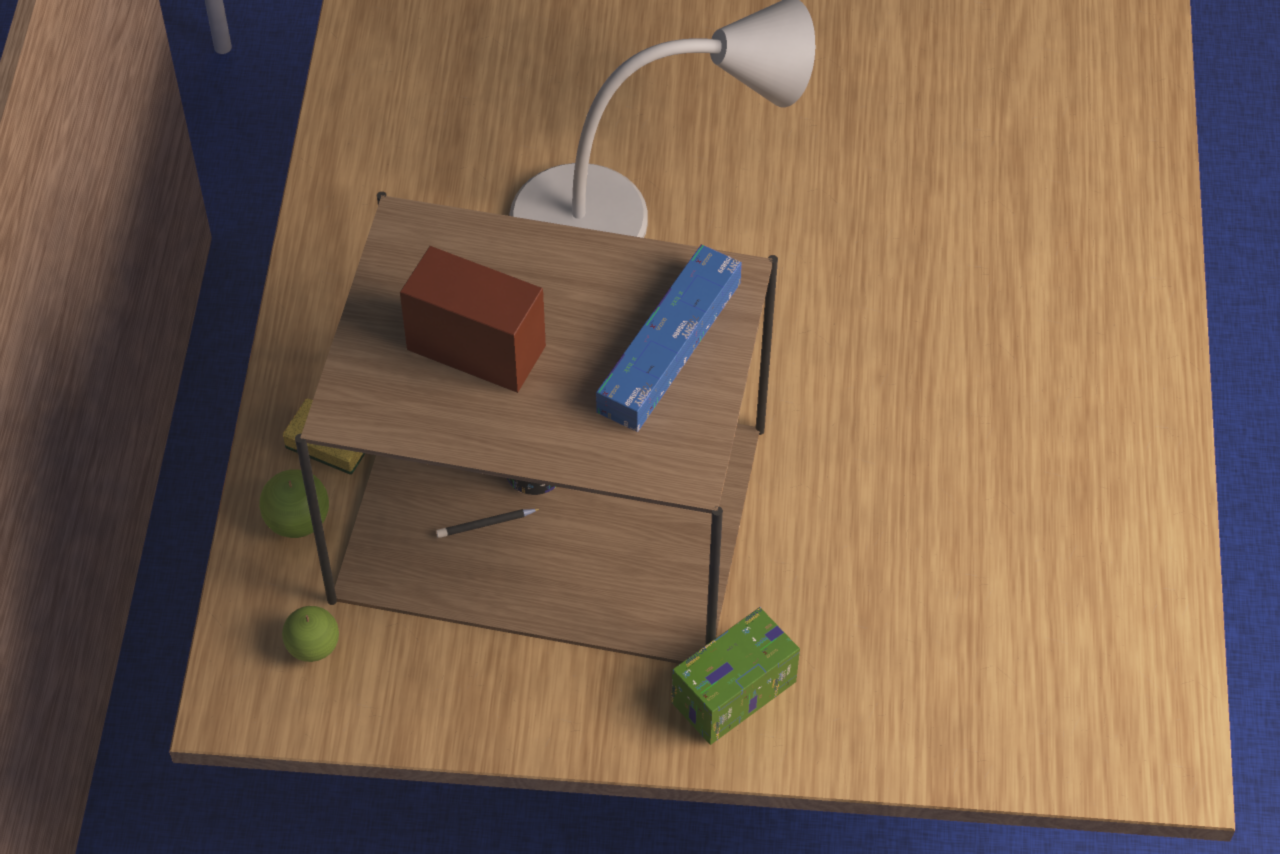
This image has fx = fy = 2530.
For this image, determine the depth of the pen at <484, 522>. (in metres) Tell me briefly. The camera is 2.80 m from the pen at <484, 522>.
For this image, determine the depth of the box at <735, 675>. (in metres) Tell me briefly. The camera is 2.63 m from the box at <735, 675>.
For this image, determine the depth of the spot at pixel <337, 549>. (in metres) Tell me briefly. The camera is 2.80 m from the spot at pixel <337, 549>.
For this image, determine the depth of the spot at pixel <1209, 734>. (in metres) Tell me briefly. The camera is 2.68 m from the spot at pixel <1209, 734>.
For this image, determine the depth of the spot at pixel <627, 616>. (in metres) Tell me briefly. The camera is 2.74 m from the spot at pixel <627, 616>.
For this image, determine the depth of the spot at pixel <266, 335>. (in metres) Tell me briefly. The camera is 2.96 m from the spot at pixel <266, 335>.
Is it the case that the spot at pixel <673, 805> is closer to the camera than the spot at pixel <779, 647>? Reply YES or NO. NO.
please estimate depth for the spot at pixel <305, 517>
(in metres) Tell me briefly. 2.76 m from the camera.
